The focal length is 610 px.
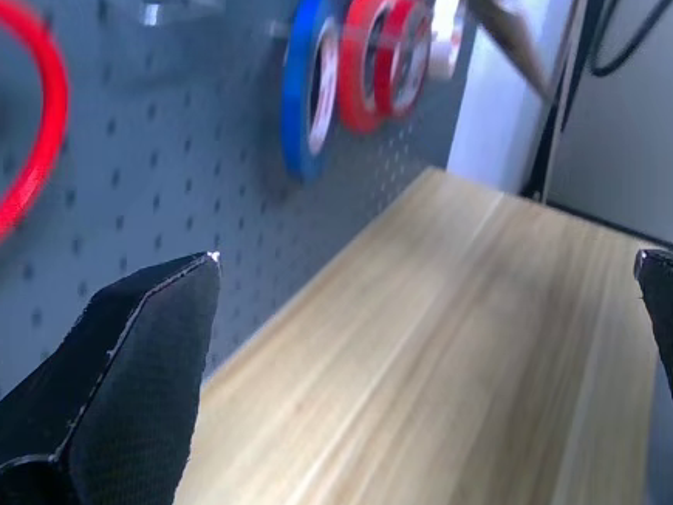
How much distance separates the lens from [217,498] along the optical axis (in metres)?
0.354

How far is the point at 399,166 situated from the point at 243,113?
0.314 metres

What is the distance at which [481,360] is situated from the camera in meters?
0.469

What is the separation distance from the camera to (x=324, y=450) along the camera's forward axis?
0.386 m

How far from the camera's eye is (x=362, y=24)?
14.87 inches

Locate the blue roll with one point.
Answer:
(305,75)

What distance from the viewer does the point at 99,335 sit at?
0.236 ft

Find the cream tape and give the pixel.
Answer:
(443, 20)

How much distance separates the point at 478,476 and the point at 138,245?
24.9 centimetres

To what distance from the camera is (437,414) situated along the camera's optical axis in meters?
0.420

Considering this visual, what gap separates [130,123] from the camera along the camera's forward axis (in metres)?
0.265

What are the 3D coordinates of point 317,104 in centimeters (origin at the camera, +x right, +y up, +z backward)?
(-1.1, 9.2, -37.7)

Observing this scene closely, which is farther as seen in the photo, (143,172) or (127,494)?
(143,172)

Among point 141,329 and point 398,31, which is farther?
point 398,31

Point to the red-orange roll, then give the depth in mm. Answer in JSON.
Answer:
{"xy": [375, 47], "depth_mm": 408}

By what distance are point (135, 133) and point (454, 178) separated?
50.0 cm

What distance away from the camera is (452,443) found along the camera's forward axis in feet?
1.317

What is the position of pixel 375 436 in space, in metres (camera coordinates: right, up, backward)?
(0.025, -0.119, -0.398)

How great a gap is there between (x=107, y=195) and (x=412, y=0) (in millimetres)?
255

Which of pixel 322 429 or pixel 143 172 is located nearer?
pixel 143 172
